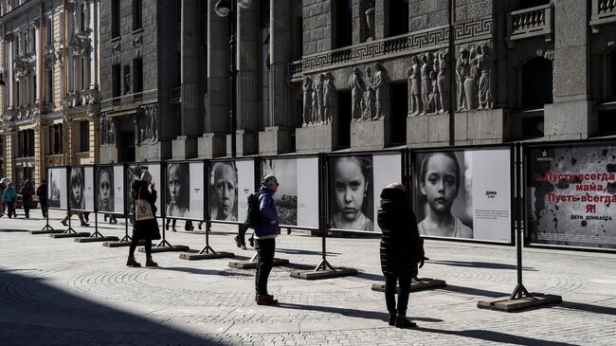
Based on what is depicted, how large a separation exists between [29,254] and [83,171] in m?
4.66

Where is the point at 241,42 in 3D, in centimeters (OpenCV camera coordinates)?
(-304, -596, 3528)

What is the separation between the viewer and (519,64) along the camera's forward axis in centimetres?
2362

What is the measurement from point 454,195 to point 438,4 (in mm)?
15379

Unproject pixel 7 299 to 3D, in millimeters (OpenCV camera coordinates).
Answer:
(-4713, 1974, 12125)

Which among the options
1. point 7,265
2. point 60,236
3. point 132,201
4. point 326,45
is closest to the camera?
point 7,265

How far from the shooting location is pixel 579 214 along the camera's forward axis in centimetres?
1027

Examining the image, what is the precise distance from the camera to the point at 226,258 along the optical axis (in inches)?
688

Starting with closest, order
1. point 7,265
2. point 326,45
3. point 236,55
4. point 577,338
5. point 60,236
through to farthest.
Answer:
point 577,338, point 7,265, point 60,236, point 326,45, point 236,55

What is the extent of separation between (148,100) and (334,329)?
117 feet

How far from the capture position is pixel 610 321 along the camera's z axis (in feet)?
31.4

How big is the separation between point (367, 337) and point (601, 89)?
15.4m

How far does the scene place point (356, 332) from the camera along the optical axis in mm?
9227

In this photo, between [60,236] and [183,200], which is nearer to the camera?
[183,200]

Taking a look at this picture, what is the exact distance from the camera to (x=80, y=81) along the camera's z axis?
52406 millimetres

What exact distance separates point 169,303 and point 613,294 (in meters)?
6.64

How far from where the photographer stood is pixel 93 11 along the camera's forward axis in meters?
49.9

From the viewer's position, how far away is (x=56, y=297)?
1213cm

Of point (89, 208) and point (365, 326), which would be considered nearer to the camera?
point (365, 326)

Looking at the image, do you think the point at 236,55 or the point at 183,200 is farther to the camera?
the point at 236,55

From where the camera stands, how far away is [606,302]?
35.8 feet

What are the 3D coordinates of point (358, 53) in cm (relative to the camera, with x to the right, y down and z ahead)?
(190, -447, 2898)

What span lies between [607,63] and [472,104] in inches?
171
